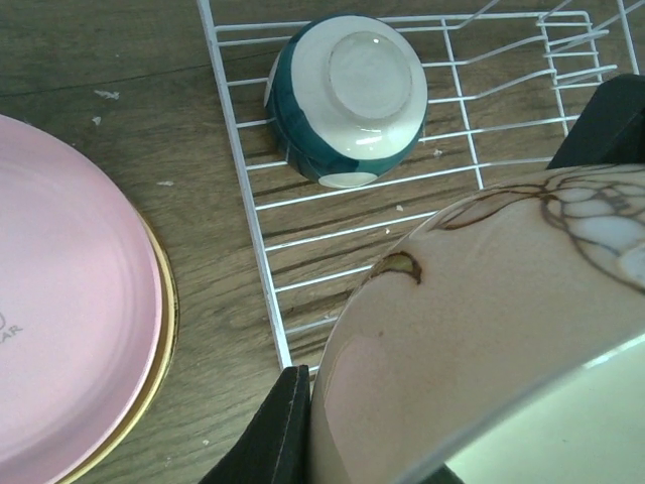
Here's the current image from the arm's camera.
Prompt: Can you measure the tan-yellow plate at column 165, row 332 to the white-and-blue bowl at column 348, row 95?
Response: 17.7 cm

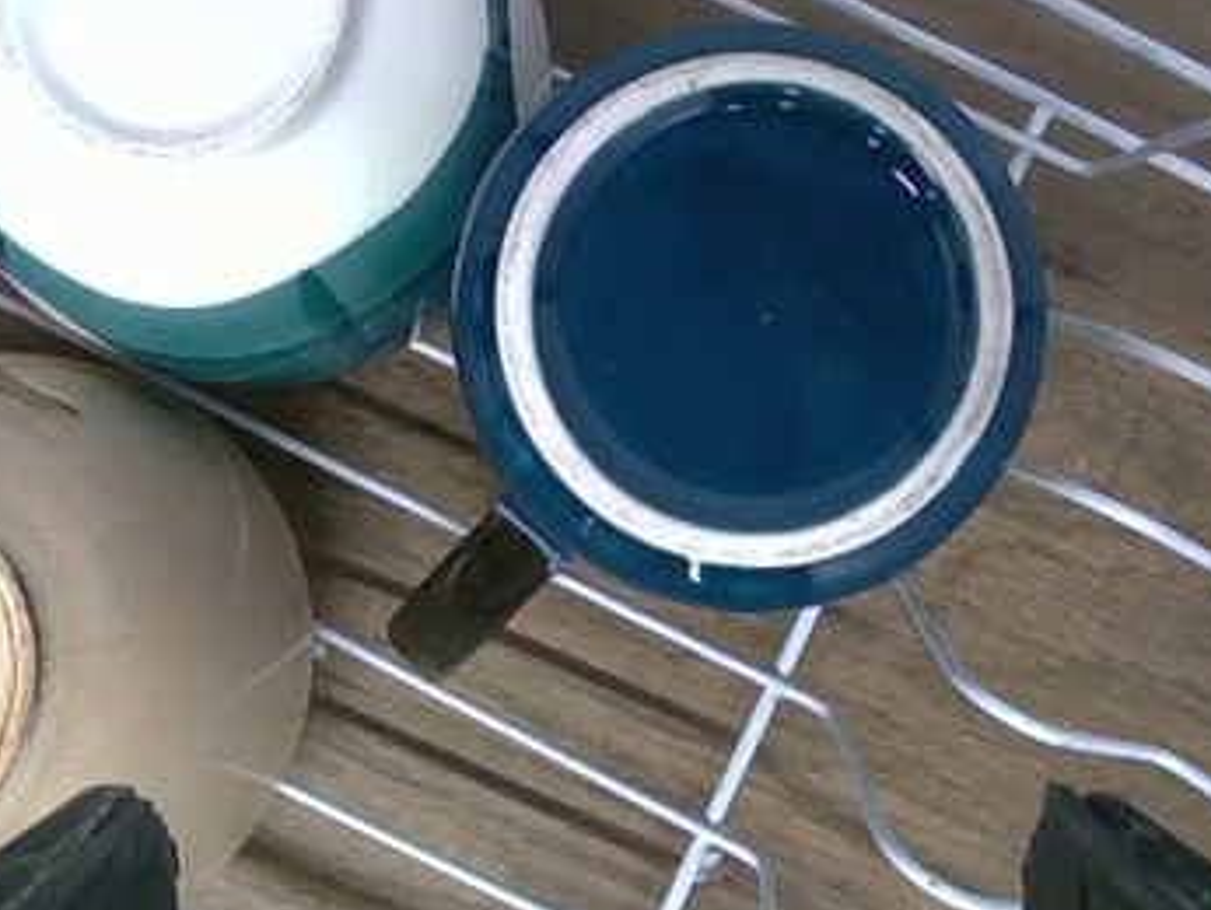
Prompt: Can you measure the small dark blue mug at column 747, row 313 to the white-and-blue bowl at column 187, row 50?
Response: 9.8 cm

